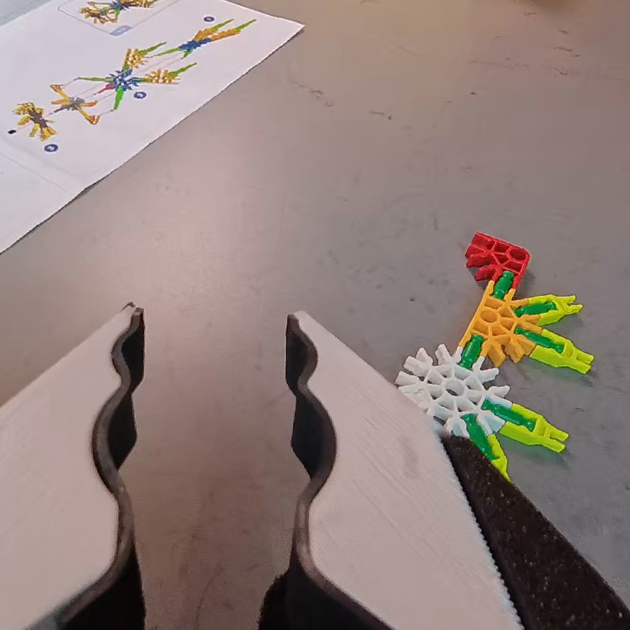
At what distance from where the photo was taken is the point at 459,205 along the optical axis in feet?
0.911

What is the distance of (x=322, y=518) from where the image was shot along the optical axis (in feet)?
0.256

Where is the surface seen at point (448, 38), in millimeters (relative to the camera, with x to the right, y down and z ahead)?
(74, -161, 375)

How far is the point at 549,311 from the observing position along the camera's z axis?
0.238 m

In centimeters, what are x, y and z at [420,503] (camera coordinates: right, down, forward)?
(1.5, 2.8, 8.3)

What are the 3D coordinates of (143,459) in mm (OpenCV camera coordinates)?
(-58, 48, 177)

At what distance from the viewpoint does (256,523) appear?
0.169 m

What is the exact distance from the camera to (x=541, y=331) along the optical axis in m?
0.226

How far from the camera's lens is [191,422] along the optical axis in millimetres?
188

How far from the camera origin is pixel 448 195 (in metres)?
0.281

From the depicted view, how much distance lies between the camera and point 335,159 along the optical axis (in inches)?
11.41

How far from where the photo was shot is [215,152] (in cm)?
28.4
